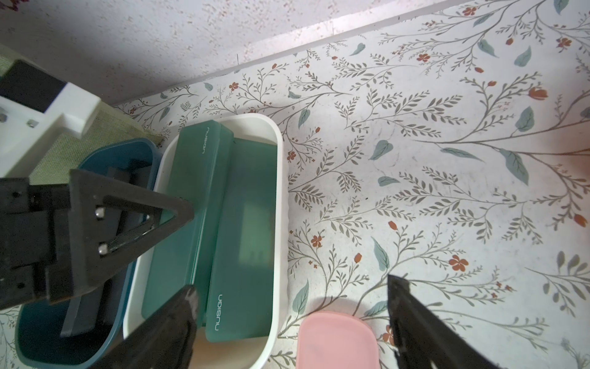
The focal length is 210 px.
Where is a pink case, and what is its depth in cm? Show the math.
Pixel: (336, 343)
Endpoints: (298, 340), (376, 340)
Span in pixels = 376 - 298 = 78 px
True span ≈ 7.5 cm
Depth = focal length * true span / span in pixels = 210 * 7.5 / 78 = 20.2 cm
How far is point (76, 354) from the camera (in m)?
0.22
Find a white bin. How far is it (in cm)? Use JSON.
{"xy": [242, 354], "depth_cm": 18.9}
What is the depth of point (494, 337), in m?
0.18
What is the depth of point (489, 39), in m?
0.27
